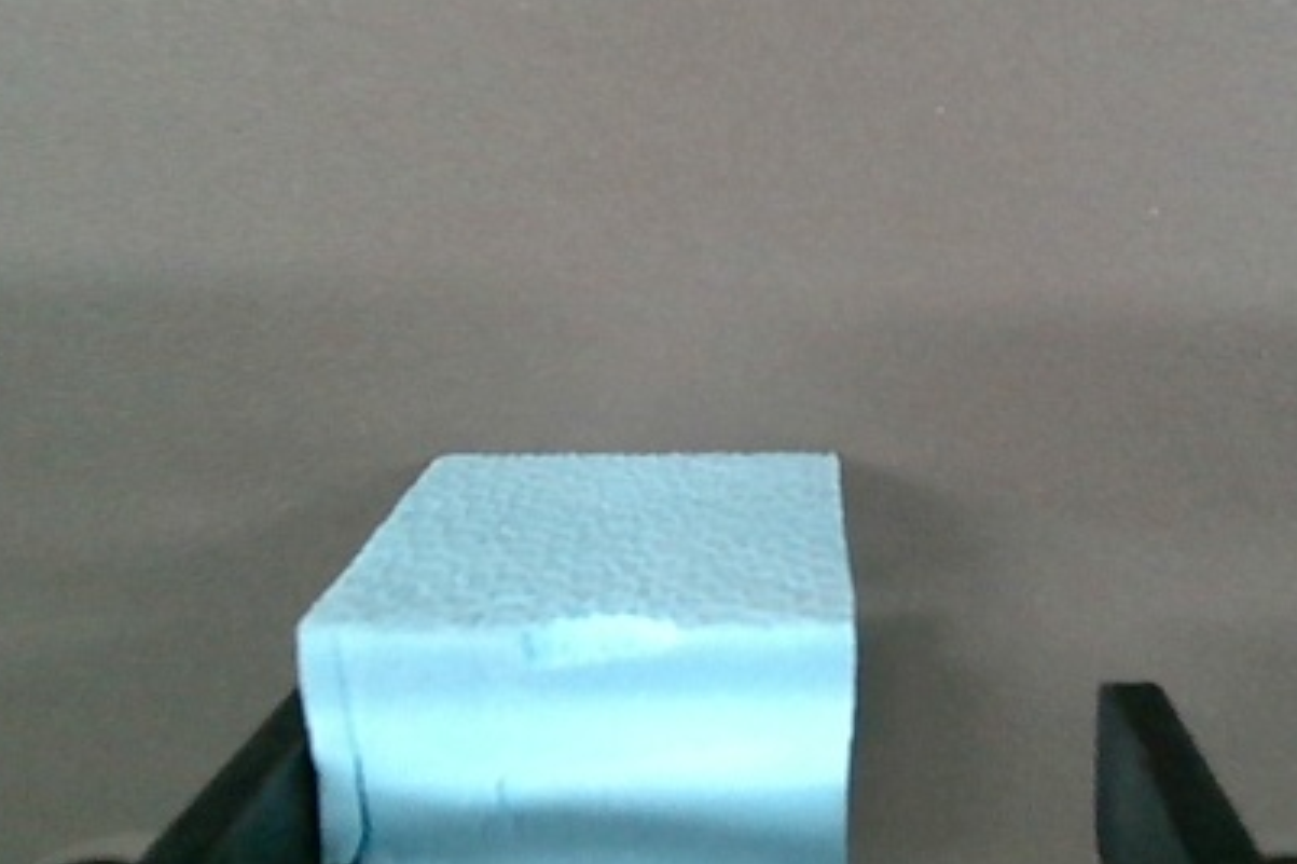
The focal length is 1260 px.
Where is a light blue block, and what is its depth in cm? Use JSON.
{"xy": [574, 671], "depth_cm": 12.7}
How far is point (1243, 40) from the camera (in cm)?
17.5
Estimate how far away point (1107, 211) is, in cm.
17.8
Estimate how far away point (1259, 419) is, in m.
0.185
